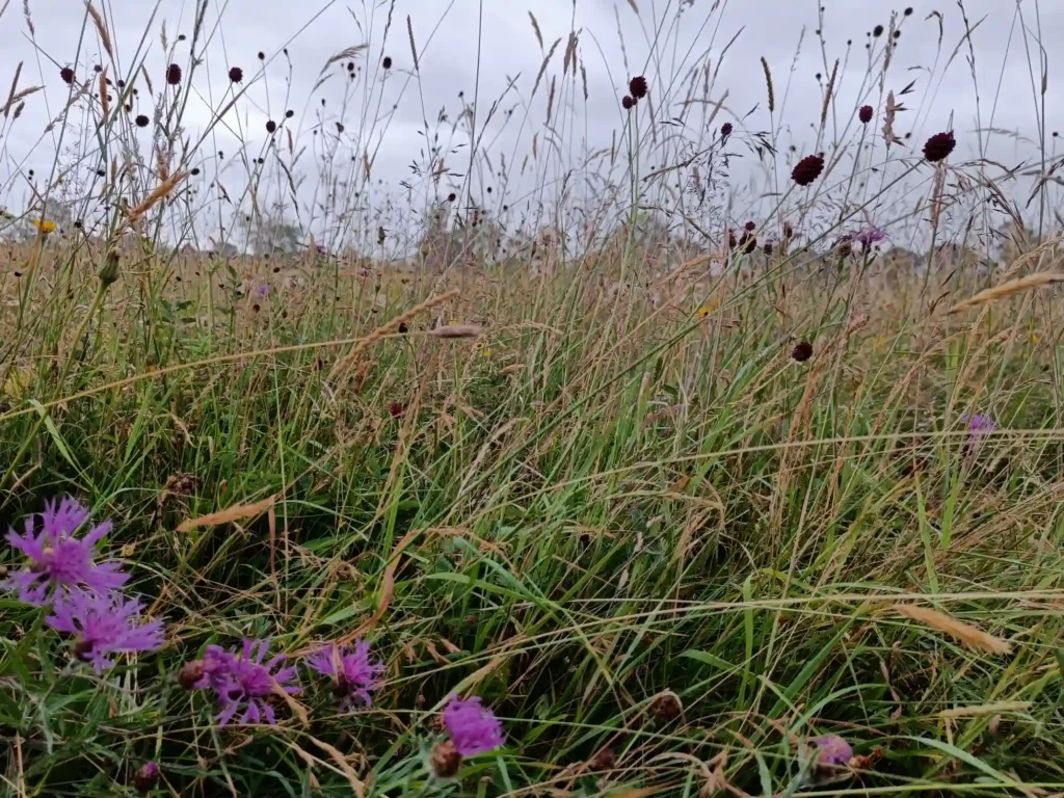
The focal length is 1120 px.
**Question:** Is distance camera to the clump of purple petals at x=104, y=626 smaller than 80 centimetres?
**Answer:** Yes

